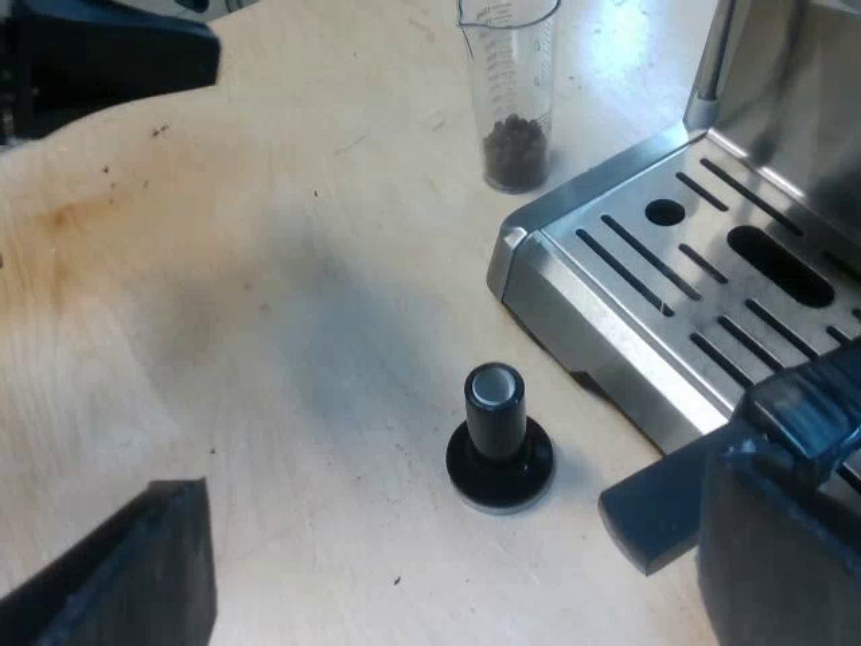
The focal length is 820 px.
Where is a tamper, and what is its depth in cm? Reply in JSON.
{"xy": [499, 438], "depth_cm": 34.7}
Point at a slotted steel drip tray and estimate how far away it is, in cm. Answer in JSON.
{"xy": [632, 255], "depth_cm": 38.5}
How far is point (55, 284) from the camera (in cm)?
48.8
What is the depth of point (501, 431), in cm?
34.1
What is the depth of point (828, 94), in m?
0.353
